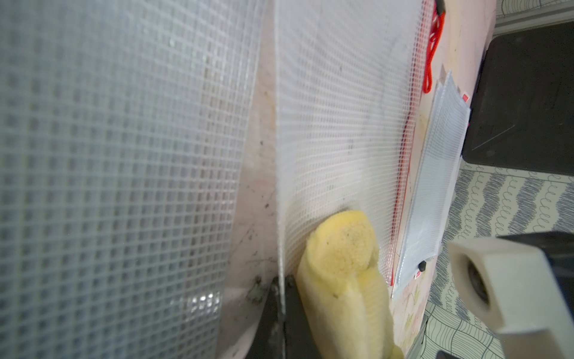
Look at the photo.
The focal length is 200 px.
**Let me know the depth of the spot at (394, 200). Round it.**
Looks like 18 centimetres.

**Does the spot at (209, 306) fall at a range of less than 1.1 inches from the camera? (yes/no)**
no

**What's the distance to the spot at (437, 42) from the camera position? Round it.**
Maybe 18 centimetres.

